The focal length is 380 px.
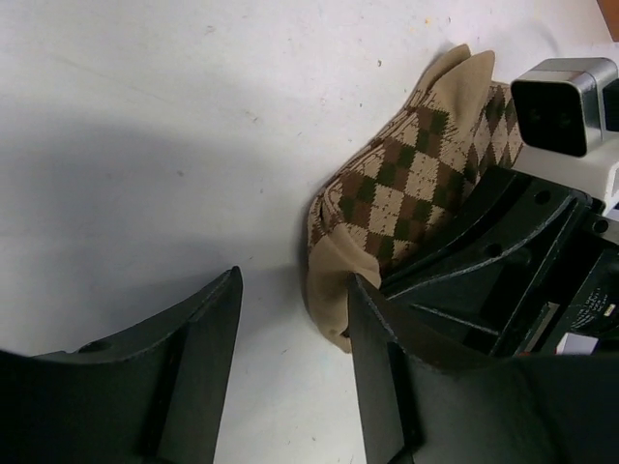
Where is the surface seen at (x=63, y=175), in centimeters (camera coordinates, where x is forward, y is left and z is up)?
(10.7, 7.0, 1.7)

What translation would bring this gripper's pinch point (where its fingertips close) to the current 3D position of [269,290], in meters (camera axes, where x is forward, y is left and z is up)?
(0.019, 0.011, -0.007)

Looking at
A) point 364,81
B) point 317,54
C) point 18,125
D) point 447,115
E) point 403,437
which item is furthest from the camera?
point 447,115

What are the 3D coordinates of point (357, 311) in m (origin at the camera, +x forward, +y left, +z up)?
(0.122, -0.016, -0.025)

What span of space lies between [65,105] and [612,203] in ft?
0.74

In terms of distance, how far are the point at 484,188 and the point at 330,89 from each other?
0.10 metres

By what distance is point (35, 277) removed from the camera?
0.11m

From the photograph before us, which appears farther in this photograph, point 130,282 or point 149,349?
point 130,282

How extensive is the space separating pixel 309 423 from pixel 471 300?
0.11 meters

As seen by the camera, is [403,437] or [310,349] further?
[310,349]

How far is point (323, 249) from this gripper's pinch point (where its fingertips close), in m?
0.02

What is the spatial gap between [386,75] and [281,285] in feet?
0.38

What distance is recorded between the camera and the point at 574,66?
0.18 metres

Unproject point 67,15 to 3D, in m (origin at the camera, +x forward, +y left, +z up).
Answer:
(0.099, 0.064, 0.058)

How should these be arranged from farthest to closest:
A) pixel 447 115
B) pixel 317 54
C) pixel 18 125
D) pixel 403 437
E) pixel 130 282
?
1. pixel 447 115
2. pixel 317 54
3. pixel 130 282
4. pixel 18 125
5. pixel 403 437

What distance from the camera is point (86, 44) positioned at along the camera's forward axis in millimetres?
103

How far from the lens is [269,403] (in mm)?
186

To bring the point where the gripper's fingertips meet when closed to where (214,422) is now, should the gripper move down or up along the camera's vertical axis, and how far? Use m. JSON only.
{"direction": "down", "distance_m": 0.037}

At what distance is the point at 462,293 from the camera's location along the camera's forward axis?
187mm

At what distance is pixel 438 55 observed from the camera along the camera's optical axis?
0.690 feet

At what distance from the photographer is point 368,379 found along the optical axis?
93 millimetres

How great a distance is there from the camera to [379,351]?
8.0cm

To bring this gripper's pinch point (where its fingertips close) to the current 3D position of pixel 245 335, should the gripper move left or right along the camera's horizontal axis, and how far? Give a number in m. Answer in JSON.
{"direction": "left", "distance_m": 0.022}

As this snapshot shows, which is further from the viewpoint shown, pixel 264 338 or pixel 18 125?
pixel 264 338

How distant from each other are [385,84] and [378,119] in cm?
1.7

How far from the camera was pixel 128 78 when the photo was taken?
0.11m

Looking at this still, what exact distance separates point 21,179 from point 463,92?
8.02 inches
